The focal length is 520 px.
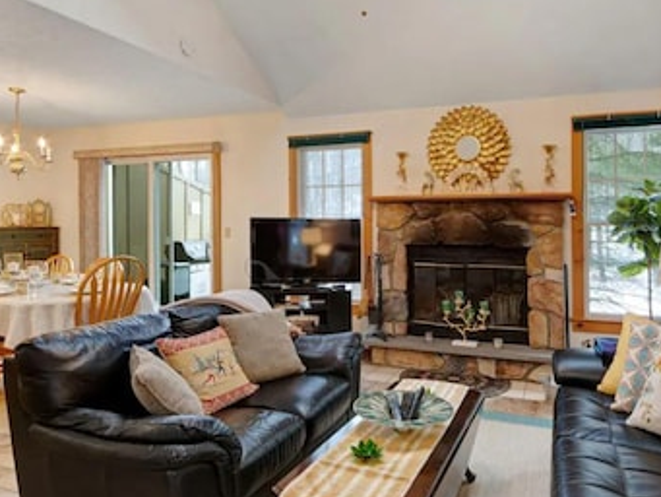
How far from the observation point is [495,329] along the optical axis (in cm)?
455

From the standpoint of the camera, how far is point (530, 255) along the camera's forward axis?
4384 millimetres

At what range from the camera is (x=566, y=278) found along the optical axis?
4.27 meters

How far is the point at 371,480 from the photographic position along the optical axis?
1.72 meters

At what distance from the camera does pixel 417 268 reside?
16.0 feet

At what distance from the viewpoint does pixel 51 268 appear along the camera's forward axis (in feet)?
17.6

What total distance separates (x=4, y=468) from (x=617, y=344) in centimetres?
325

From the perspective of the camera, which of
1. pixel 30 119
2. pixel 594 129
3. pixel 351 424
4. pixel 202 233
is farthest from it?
pixel 202 233

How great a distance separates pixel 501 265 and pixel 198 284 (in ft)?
13.9

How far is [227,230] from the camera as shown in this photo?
571cm

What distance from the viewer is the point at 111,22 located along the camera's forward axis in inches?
133

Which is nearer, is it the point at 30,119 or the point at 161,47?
the point at 161,47

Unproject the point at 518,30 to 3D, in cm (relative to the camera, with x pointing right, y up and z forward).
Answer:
(147, 170, 393)

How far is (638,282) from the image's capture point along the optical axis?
4247 millimetres

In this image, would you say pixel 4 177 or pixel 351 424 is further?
pixel 4 177

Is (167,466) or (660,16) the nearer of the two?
(167,466)

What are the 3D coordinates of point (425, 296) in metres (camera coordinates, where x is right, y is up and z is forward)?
(0.91, -0.44, 4.86)

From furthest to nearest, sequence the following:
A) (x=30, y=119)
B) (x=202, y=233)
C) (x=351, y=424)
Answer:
(x=202, y=233) → (x=30, y=119) → (x=351, y=424)

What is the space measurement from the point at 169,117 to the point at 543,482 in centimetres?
502

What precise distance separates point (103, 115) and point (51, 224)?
1667 millimetres

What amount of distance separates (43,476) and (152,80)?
3.23 m

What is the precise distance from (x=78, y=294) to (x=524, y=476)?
2965mm

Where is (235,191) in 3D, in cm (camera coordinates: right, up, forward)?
(-99, 62, 567)
